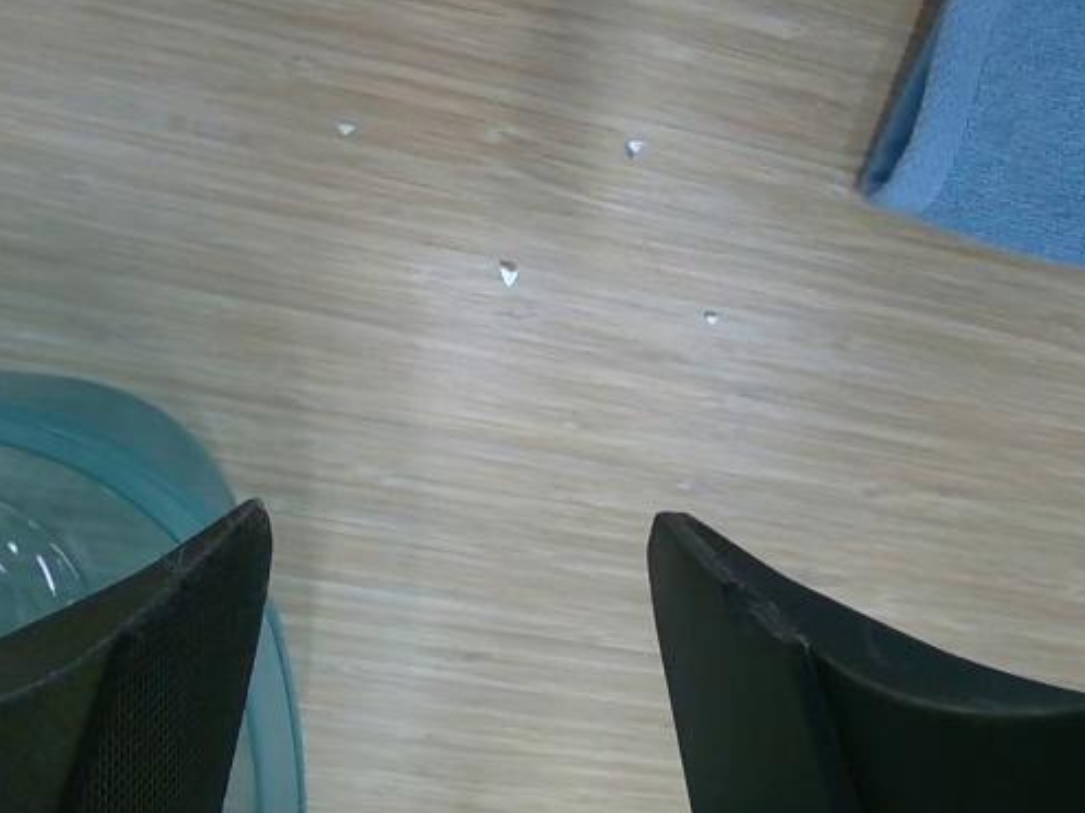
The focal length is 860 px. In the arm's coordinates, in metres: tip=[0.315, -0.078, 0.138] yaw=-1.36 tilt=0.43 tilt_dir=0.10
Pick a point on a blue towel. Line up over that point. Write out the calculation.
Blue towel: pixel (1033, 139)
Going straight down, the gripper lands at: (450, 294)
Gap right in the picture ~ 0.161 m
Gap up in the picture ~ 0.049 m
Picture right, in the arm's axes = (cos(yaw), sin(yaw)) = (cos(-1.36), sin(-1.36)) = (0.209, -0.978)
Picture up, in the arm's axes = (-sin(yaw), cos(yaw)) = (0.978, 0.209)
Move = gap right * picture right + gap up * picture up = 0.161 * (0.209, -0.978) + 0.049 * (0.978, 0.209) = (0.082, -0.147) m
Target = tip + move = (0.315, -0.078) + (0.082, -0.147) = (0.397, -0.225) m
Distance to move = sqrt(0.082**2 + (-0.147)**2) = 0.168 m
Lined up before moving (within 0.02 m)? 0.168 >= 0.02, so no
